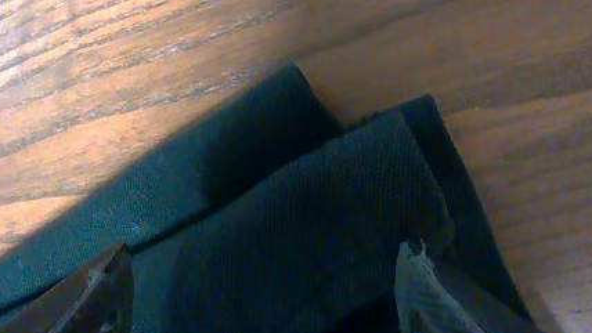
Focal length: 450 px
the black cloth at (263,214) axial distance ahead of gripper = 2.4 centimeters
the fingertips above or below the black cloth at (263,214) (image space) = below
